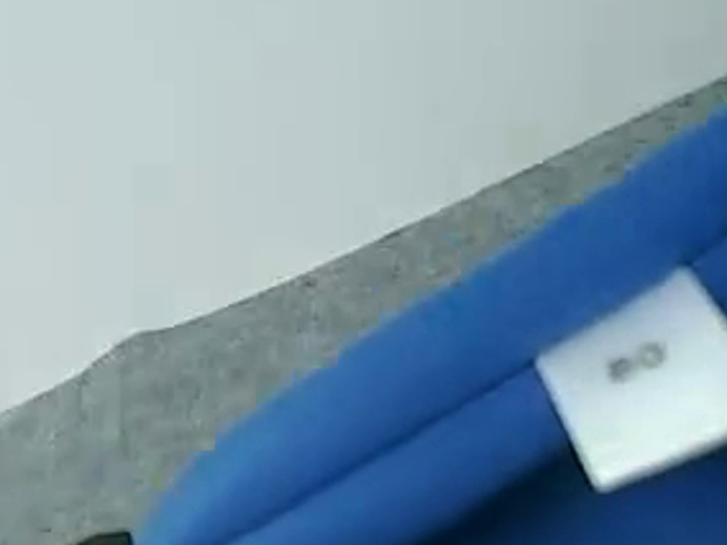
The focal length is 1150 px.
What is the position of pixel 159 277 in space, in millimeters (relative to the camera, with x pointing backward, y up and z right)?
(-525, -2, -93)

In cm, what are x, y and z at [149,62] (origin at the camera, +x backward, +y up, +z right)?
(-46.5, 8.4, -8.5)

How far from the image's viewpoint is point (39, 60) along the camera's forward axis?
0.45 metres

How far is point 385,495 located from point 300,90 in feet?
1.29

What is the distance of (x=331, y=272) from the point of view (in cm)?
53.4

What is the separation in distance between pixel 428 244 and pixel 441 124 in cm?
5.3

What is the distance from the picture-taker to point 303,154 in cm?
50.7

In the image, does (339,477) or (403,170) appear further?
(403,170)

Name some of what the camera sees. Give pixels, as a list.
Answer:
- small white tag [656, 387]

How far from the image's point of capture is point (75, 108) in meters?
0.47

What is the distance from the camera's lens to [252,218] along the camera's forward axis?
520 millimetres

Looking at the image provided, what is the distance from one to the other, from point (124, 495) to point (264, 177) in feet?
0.49

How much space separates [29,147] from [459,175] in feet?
0.62

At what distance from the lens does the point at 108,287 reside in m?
0.52

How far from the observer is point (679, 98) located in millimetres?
533

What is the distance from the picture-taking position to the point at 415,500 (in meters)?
0.11

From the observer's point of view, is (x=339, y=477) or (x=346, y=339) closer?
(x=339, y=477)
